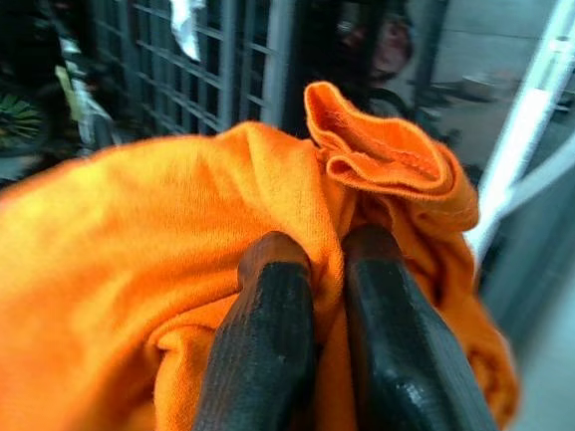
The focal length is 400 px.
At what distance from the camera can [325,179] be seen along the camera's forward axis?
0.308 ft

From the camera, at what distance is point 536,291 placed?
582 mm

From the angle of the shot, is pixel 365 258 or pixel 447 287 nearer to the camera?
pixel 365 258

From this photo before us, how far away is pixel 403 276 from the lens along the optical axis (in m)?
0.071

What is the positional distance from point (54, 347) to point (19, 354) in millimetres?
10

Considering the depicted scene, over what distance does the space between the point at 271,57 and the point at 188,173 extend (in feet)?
3.064

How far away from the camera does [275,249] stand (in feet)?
0.273

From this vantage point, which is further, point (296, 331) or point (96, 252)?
point (96, 252)

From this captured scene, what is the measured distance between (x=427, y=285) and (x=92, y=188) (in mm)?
95

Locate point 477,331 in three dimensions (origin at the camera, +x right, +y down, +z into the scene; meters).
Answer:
(0.052, 0.032, 0.110)

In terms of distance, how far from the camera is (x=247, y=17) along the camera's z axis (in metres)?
0.972

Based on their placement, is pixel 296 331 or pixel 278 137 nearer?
pixel 296 331

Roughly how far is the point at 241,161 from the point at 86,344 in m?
0.060

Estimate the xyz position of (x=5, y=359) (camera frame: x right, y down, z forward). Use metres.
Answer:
(-0.072, 0.037, 0.102)

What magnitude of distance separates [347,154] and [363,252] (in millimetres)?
24

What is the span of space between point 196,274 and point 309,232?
0.106 ft

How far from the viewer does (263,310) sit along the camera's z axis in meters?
0.065

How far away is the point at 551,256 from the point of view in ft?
1.836

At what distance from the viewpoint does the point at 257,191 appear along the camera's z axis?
0.328ft

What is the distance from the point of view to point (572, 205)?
20.34 inches

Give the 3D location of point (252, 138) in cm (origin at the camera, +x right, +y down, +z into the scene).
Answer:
(-0.9, -2.0, 10.4)
